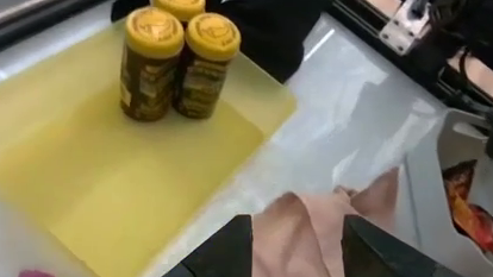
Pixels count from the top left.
**how wide the yellow-lidded spice jar at <153, 46> is? (Unit: centimetres) A rough figure will do. Don't use digits.**
five centimetres

**What distance separates the yellow-lidded spice jar at <153, 46> from the camera? (Unit: centimetres) A rough figure will do. Don't use digits.**
thirty-two centimetres

**How much does the yellow-lidded spice jar at <153, 46> measure along its longest side? (Unit: centimetres) A rough figure will do. Don't use digits.**
eleven centimetres

**For the log: distance between the black cloth at <275, 17> and the yellow tray at <111, 177>? (Unit: centimetres) A rough figure will do. Don't use digits.**
twenty-seven centimetres

**What's farther from the viewpoint: the black cloth at <275, 17> or the yellow tray at <111, 177>?**
the black cloth

